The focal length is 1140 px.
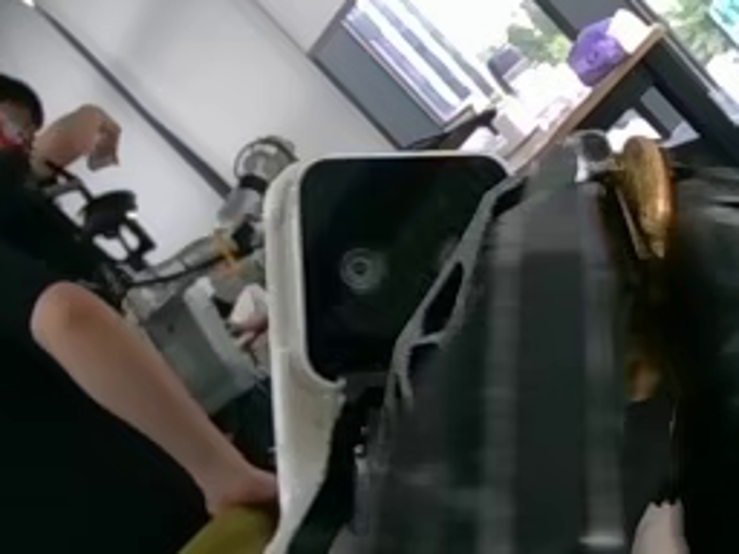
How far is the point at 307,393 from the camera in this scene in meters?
0.194

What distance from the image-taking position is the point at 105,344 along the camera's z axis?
1162 millimetres

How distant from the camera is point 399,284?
7.66 inches

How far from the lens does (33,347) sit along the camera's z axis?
3.934 ft

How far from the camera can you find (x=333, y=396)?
0.196 metres

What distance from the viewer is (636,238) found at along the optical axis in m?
0.082

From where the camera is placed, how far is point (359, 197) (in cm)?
21.0
